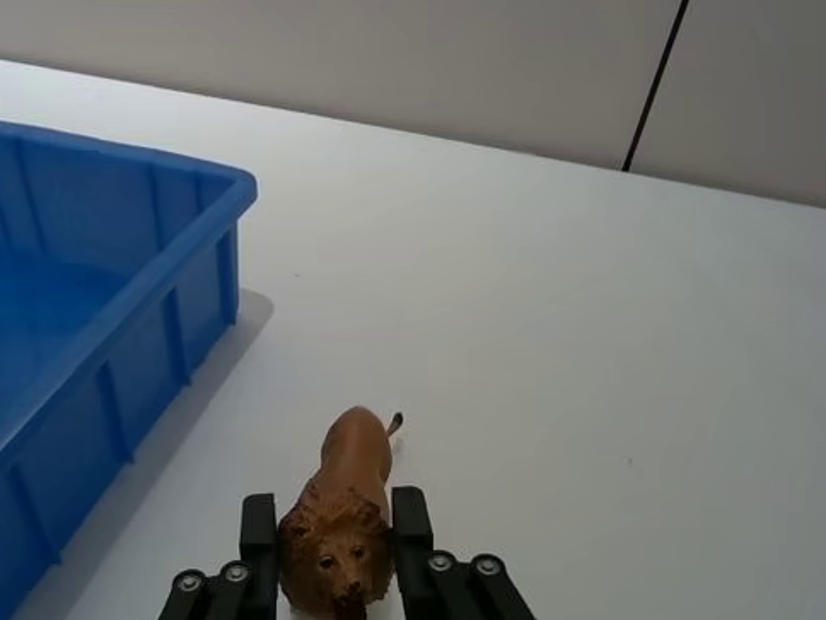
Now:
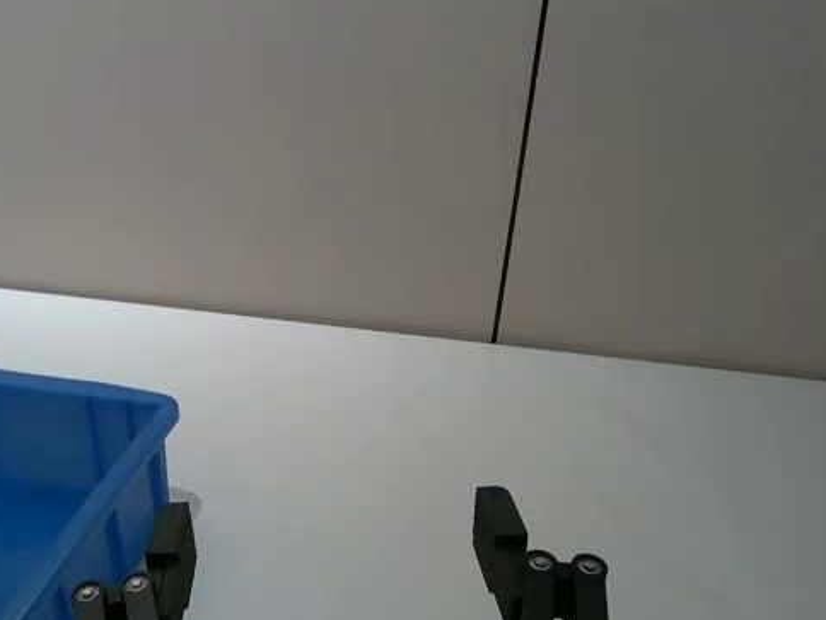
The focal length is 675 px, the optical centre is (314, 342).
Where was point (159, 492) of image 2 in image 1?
[228, 282]
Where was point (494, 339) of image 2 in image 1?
[626, 166]
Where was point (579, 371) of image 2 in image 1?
[730, 213]
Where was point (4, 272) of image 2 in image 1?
[65, 49]
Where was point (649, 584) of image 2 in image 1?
[805, 459]
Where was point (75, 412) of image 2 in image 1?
[134, 185]
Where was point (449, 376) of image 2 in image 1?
[570, 203]
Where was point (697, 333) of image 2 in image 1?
out of view
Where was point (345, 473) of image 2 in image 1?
[440, 295]
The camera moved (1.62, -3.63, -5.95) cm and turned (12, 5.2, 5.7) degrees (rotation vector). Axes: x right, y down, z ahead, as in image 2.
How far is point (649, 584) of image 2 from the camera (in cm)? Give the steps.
Same point in image 1: (805, 459)
Lens distortion: small
Without the rotation = (805, 459) rotated by (-12, -5.2, -5.7) degrees = (754, 553)
Shift in x = 754 − 649 = 105 px
Pixels from centre = 754 − 314 = 440 px
Depth = (focal length × move right − pixels from centre × move ahead) / shift = (675 × 1.62 − 440 × (-5.95)) / 105 = (1093.5 − (-2618)) / 105 = 3711.5 / 105 = 35.3 cm
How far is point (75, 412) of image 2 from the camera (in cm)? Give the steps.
Same point in image 1: (134, 185)
Lens distortion: small
Without the rotation = (134, 185) rotated by (-12, -5.2, -5.7) degrees = (64, 348)
Shift in y = 348 − 412 = -64 px
Pixels from centre = 348 − 342 = 6 px
Depth = (focal length × move down − pixels from centre × move ahead) / shift = (675 × (-3.63) − 6 × (-5.95)) / (-64) = (-2450.25 − (-35.7)) / (-64) = -2414.55 / (-64) = 37.7 cm
